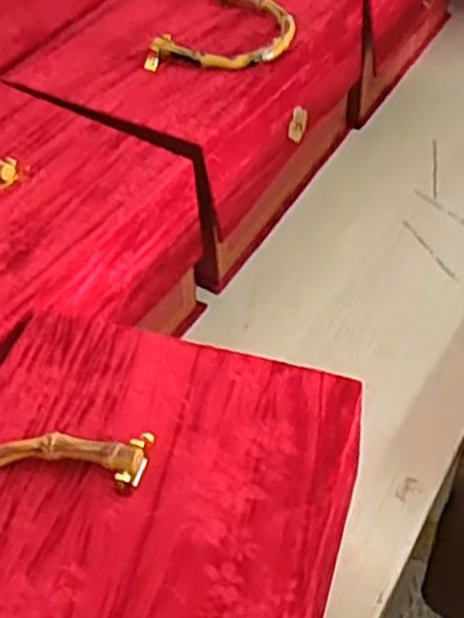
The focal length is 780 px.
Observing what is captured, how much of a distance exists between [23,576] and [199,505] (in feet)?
0.303

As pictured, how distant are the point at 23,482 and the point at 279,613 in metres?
0.153

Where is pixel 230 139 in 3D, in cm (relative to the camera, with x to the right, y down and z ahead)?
(-0.1, -14.1, 64.8)

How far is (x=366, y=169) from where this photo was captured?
836mm

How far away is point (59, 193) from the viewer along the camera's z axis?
588mm

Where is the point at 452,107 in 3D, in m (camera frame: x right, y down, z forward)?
(0.255, -0.233, 0.892)

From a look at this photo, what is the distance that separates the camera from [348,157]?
2.803 ft

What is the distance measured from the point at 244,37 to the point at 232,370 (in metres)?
0.376

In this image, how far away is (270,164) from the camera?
2.353 ft

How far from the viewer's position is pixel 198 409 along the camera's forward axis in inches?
17.78

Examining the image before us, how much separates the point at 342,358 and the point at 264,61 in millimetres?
271

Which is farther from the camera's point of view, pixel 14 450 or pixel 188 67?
pixel 188 67

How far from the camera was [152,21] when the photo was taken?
2.469 ft

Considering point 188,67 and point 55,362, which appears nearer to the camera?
point 55,362

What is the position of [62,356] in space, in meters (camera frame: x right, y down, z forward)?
(-0.103, 0.029, 0.482)

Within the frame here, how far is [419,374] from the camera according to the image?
0.686 metres

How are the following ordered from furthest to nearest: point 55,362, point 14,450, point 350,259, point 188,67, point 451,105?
1. point 451,105
2. point 350,259
3. point 188,67
4. point 55,362
5. point 14,450

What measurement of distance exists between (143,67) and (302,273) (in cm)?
23.7

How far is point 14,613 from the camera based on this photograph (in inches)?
14.92

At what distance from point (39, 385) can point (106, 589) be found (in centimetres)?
13.5

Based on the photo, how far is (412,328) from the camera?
716 millimetres

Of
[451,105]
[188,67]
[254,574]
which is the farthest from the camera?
[451,105]

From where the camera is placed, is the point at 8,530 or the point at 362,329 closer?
the point at 8,530
